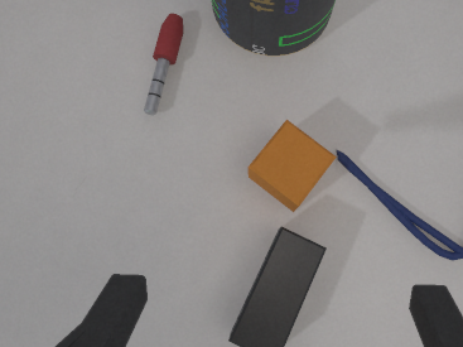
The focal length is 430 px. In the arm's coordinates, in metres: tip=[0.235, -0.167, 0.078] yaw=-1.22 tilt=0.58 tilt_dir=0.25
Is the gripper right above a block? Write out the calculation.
Block: pixel (276, 295)
Spot straight below the gripper: (268, 278)
Gap right in the image: about 0.004 m
Gap up in the image: about -0.008 m
Image right, in the arm's axes = (cos(yaw), sin(yaw)) = (cos(-1.22), sin(-1.22)) = (0.344, -0.939)
Image up, in the arm's axes = (-sin(yaw), cos(yaw)) = (0.939, 0.344)
Move = gap right * image right + gap up * image up = 0.004 * (0.344, -0.939) + (-0.008) * (0.939, 0.344) = (-0.006, -0.007) m
Target = tip + move = (0.235, -0.167) + (-0.006, -0.007) = (0.229, -0.174) m
Length of the move = sqrt((-0.006)^2 + (-0.007)^2) = 0.009 m
Lined up (within 0.02 m)? 0.009 < 0.02, so yes
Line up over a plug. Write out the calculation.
Plug: pixel (164, 58)
Spot straight below the gripper: (268, 278)
Gap right in the image: about -0.057 m
Gap up in the image: about 0.105 m
Image right, in the arm's axes = (cos(yaw), sin(yaw)) = (cos(-1.22), sin(-1.22)) = (0.344, -0.939)
Image up, in the arm's axes = (-sin(yaw), cos(yaw)) = (0.939, 0.344)
Move = gap right * image right + gap up * image up = -0.057 * (0.344, -0.939) + 0.105 * (0.939, 0.344) = (0.079, 0.090) m
Target = tip + move = (0.235, -0.167) + (0.079, 0.090) = (0.314, -0.077) m
Length of the move = sqrt(0.079^2 + 0.090^2) = 0.120 m
Lined up to begin with (within 0.02 m)? 0.120 >= 0.02, so no
